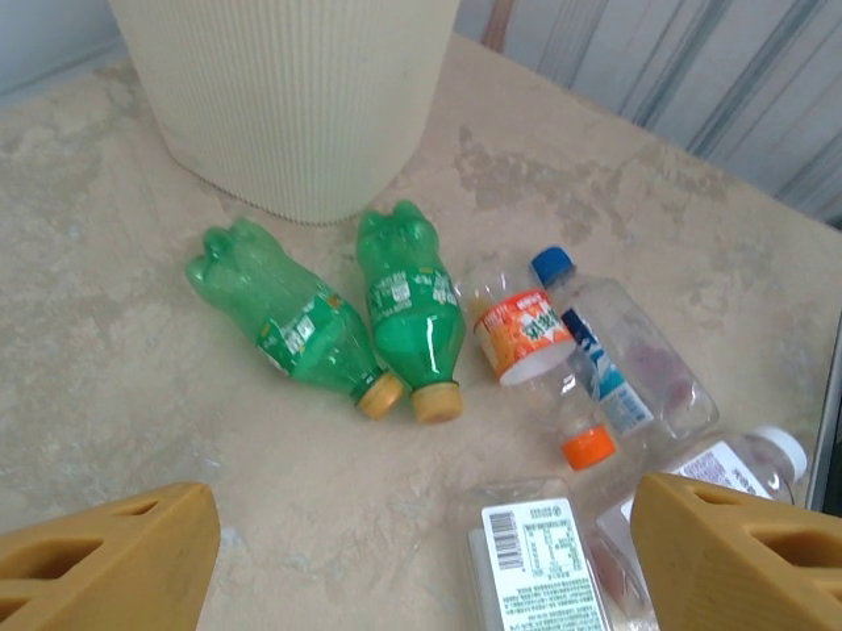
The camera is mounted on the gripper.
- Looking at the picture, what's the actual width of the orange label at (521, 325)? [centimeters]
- about 5 cm
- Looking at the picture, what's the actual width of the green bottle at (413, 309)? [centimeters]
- about 6 cm
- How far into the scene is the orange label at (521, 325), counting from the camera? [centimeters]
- about 33 cm
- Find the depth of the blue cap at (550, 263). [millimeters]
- about 390 mm
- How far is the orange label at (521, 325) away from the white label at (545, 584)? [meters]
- about 0.15 m
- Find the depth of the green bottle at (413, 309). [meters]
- about 0.32 m
